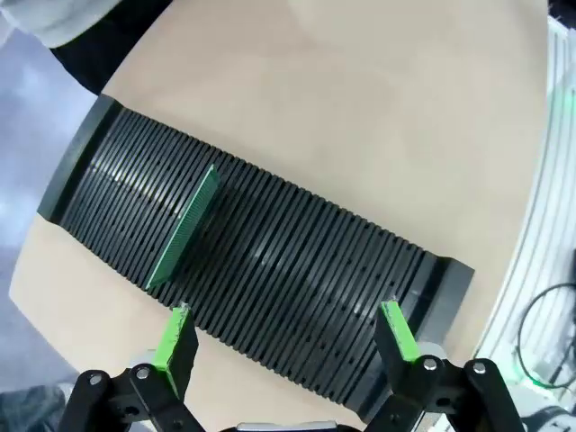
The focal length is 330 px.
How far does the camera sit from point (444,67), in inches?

14.3 in.

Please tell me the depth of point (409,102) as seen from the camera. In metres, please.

0.359 m.

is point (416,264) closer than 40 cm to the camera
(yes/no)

Yes.

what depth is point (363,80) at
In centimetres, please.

37.0 cm.

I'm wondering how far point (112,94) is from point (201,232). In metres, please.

0.266 m.

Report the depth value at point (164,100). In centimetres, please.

39.0 cm.

